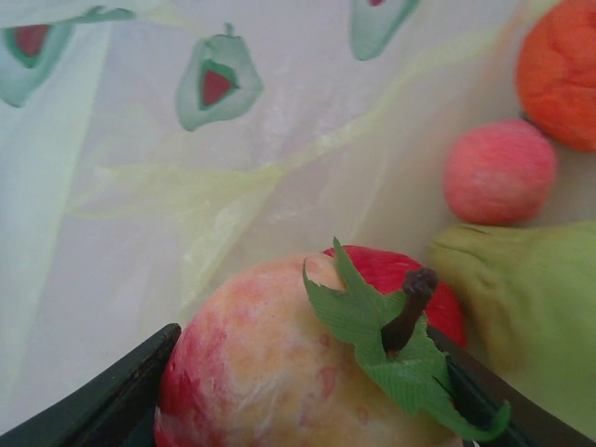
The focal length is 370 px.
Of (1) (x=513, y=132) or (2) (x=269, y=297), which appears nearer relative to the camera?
(2) (x=269, y=297)

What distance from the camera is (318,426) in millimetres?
58

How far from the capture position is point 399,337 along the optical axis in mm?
69

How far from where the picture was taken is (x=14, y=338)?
262 millimetres

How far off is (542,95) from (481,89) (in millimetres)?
49

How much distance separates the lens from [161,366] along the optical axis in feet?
0.246

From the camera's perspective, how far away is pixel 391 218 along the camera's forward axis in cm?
18.4

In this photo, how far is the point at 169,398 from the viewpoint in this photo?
0.228ft

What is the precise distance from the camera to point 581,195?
150 mm

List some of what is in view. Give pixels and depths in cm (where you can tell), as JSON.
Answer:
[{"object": "red apple", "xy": [260, 372], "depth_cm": 6.2}, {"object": "pear", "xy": [531, 298]}]

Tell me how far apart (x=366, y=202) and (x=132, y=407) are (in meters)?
0.150

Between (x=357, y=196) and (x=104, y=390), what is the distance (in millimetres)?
155

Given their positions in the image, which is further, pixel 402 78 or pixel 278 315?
pixel 402 78

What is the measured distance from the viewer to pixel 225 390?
0.202 ft

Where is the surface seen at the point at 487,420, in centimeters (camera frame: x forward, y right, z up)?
(6.2, 3.3, -3.4)

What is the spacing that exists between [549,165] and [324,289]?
4.30 inches

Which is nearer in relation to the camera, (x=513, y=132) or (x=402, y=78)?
(x=513, y=132)

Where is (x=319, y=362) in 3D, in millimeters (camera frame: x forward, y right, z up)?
(63, 4, -24)
